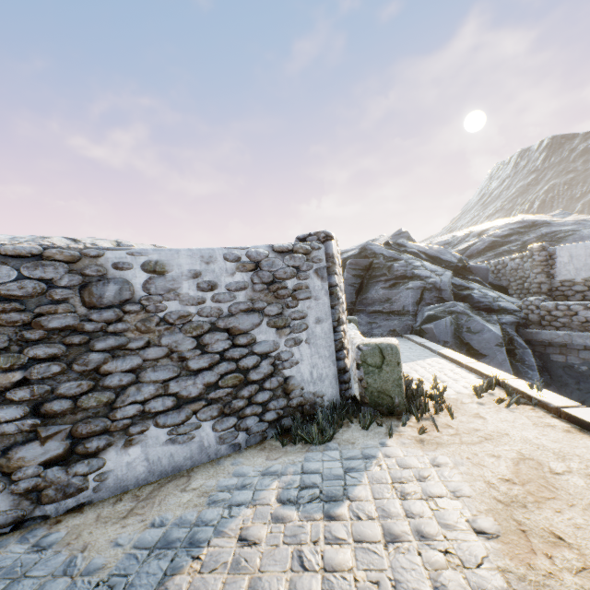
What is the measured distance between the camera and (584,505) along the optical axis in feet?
8.47

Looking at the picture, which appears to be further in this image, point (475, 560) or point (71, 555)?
point (71, 555)

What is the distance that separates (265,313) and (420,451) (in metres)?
2.76

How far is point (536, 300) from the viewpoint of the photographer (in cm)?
1099

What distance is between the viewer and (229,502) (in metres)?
3.11

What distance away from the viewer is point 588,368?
952 cm

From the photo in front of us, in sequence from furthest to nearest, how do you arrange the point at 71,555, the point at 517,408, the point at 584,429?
the point at 517,408 → the point at 584,429 → the point at 71,555

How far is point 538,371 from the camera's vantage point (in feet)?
34.8

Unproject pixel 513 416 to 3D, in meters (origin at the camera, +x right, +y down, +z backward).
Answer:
(3.24, 1.80, -4.37)

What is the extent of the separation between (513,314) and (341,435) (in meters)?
10.9

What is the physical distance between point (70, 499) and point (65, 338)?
1.76 metres

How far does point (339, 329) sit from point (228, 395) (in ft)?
7.03

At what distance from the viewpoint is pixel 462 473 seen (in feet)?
10.5

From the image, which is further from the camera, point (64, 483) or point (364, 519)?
point (64, 483)

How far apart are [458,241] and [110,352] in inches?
1014

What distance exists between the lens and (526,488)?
2.87 metres

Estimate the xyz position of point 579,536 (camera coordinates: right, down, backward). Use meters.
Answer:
(2.21, 1.87, -2.29)

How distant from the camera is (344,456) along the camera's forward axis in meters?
3.76

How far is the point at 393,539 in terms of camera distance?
244 cm

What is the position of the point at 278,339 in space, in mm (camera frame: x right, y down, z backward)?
(-254, 703, -4641)

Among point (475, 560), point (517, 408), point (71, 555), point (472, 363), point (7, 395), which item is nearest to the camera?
point (475, 560)

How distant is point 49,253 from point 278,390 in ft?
11.2

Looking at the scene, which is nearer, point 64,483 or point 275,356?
point 64,483
